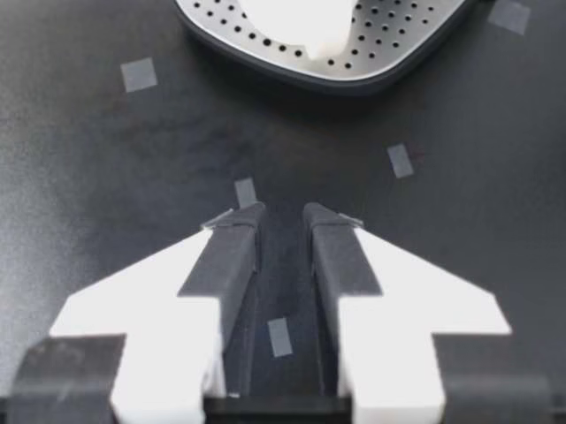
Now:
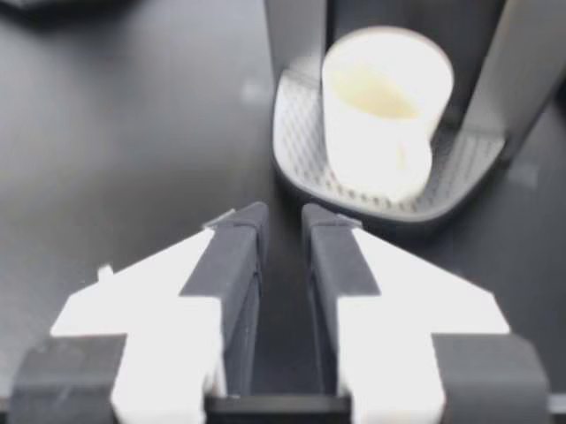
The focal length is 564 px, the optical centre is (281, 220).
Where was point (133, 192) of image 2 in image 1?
out of view
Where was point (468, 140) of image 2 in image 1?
out of view
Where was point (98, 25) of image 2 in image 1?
out of view
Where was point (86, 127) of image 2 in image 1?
out of view
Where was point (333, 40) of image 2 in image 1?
out of view
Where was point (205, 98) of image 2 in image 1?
out of view
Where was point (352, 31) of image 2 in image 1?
out of view
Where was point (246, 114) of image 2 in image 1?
out of view
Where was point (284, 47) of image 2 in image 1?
out of view
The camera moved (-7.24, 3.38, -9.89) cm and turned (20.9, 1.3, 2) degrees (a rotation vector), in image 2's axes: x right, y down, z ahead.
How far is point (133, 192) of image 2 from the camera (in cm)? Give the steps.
Same point in image 1: out of view, so can't triangulate
Depth by eye ≈ 46.4 cm
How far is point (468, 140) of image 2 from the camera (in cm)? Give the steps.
Same point in image 1: out of view, so can't triangulate
Depth by eye ≈ 44.0 cm
